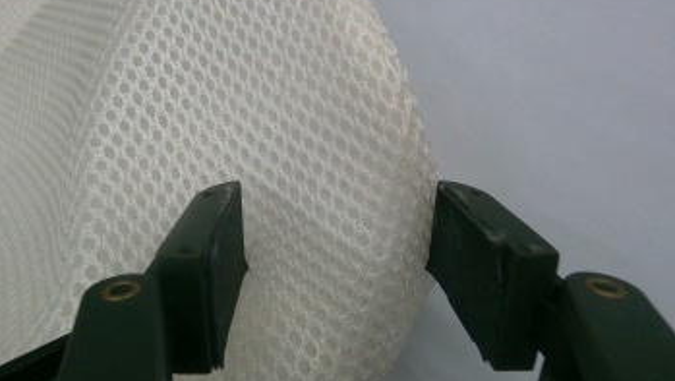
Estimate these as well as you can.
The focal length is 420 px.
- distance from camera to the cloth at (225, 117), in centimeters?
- around 11 cm
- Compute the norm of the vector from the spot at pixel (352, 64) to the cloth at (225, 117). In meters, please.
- around 0.04 m
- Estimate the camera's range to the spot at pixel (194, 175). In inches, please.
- around 4 in
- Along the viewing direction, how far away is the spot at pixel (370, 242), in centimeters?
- around 10 cm
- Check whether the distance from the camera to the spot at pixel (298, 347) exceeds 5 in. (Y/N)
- N
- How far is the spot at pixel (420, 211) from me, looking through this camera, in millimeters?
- around 98 mm
